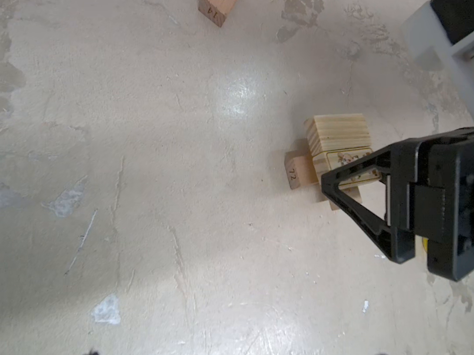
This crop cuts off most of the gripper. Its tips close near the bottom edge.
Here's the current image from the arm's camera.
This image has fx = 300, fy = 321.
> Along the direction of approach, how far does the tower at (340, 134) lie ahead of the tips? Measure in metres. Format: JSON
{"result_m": 0.174}
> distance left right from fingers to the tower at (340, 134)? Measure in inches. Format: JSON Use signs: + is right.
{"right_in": 3.5}
